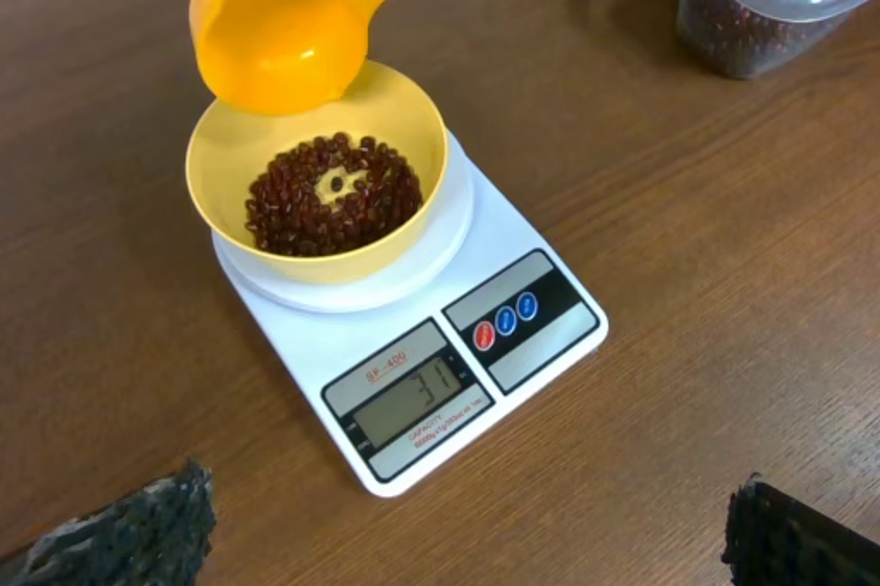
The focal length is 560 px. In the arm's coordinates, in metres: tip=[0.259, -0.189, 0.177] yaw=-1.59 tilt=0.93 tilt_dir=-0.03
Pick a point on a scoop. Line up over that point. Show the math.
Scoop: pixel (281, 48)
Where the gripper would land: (466, 564)
Offset right in the image ≈ -0.078 m
Offset up in the image ≈ 0.177 m
Image right, in the arm's axes = (cos(yaw), sin(yaw)) = (cos(-1.59), sin(-1.59)) = (-0.019, -1.000)
Image up, in the arm's axes = (-sin(yaw), cos(yaw)) = (1.000, -0.019)
Move = offset right × image right + offset up × image up = -0.078 × (-0.019, -1.000) + 0.177 × (1.000, -0.019) = (0.178, 0.075) m
Target = tip + move = (0.259, -0.189) + (0.178, 0.075) = (0.437, -0.114) m
Length of the move = √(0.178² + 0.075²) = 0.193 m
Lined up before the move (within 0.02 m)? 0.193 ≥ 0.02, so no
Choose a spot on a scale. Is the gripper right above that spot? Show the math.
Scale: pixel (421, 346)
Where the gripper would land: (466, 564)
Offset right in the image ≈ -0.025 m
Offset up in the image ≈ 0.102 m
Image right, in the arm's axes = (cos(yaw), sin(yaw)) = (cos(-1.59), sin(-1.59)) = (-0.019, -1.000)
Image up, in the arm's axes = (-sin(yaw), cos(yaw)) = (1.000, -0.019)
Move = offset right × image right + offset up × image up = -0.025 × (-0.019, -1.000) + 0.102 × (1.000, -0.019) = (0.102, 0.023) m
Target = tip + move = (0.259, -0.189) + (0.102, 0.023) = (0.361, -0.166) m
Length of the move = √(0.102² + 0.023²) = 0.105 m
Lined up (within 0.02 m)? 0.105 ≥ 0.02, so no
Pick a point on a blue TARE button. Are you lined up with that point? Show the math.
Blue TARE button: pixel (525, 303)
Where the gripper would land: (466, 564)
Offset right in the image ≈ 0.029 m
Offset up in the image ≈ 0.129 m
Image right, in the arm's axes = (cos(yaw), sin(yaw)) = (cos(-1.59), sin(-1.59)) = (-0.019, -1.000)
Image up, in the arm's axes = (-sin(yaw), cos(yaw)) = (1.000, -0.019)
Move = offset right × image right + offset up × image up = 0.029 × (-0.019, -1.000) + 0.129 × (1.000, -0.019) = (0.128, -0.031) m
Target = tip + move = (0.259, -0.189) + (0.128, -0.031) = (0.387, -0.220) m
Length of the move = √(0.128² + (-0.031)²) = 0.132 m
Lined up (within 0.02 m)? 0.132 ≥ 0.02, so no
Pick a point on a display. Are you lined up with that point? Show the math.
Display: pixel (427, 387)
Where the gripper would land: (466, 564)
Offset right in the image ≈ -0.022 m
Offset up in the image ≈ 0.081 m
Image right, in the arm's axes = (cos(yaw), sin(yaw)) = (cos(-1.59), sin(-1.59)) = (-0.019, -1.000)
Image up, in the arm's axes = (-sin(yaw), cos(yaw)) = (1.000, -0.019)
Move = offset right × image right + offset up × image up = -0.022 × (-0.019, -1.000) + 0.081 × (1.000, -0.019) = (0.081, 0.020) m
Target = tip + move = (0.259, -0.189) + (0.081, 0.020) = (0.340, -0.169) m
Length of the move = √(0.081² + 0.020²) = 0.083 m
Lined up (within 0.02 m)? 0.083 ≥ 0.02, so no
